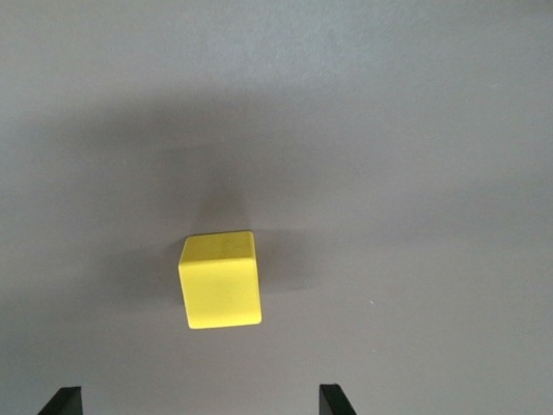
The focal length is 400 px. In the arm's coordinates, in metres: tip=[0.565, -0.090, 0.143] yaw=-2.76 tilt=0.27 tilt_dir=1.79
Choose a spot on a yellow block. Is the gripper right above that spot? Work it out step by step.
Yellow block: pixel (217, 263)
Spot straight below the gripper: (216, 277)
Offset right in the image ≈ 0.001 m
Offset up in the image ≈ 0.010 m
Image right, in the arm's axes = (cos(yaw), sin(yaw)) = (cos(-2.76), sin(-2.76)) = (-0.928, -0.372)
Image up, in the arm's axes = (-sin(yaw), cos(yaw)) = (0.372, -0.928)
Move = offset right × image right + offset up × image up = 0.001 × (-0.928, -0.372) + 0.010 × (0.372, -0.928) = (0.003, -0.010) m
Target = tip + move = (0.565, -0.090) + (0.003, -0.010) = (0.568, -0.100) m
Distance to move = √(0.003² + (-0.010)²) = 0.010 m
Lined up (within 0.02 m)? 0.010 < 0.02, so yes
